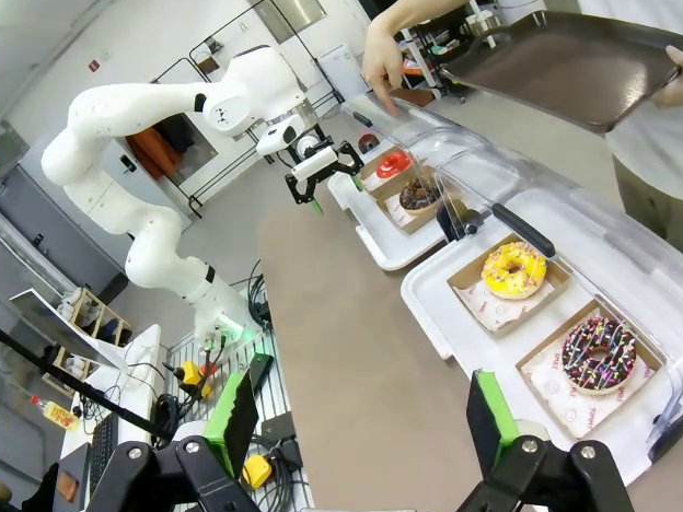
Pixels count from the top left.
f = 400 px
- pixel (29,254) distance from lens (meters): 3.34
- camera distance difference pixel (6,198) vs pixel (477,103) (meters): 0.49
- the desk at (338,322) depth estimate (meters): 0.71
- camera depth of pixel (296,276) (meters): 0.87
- pixel (252,177) depth (meters): 4.01
- pixel (271,31) camera distance (meters): 3.66
- Euclidean distance the desk at (338,322) to pixel (252,177) (meters): 3.56
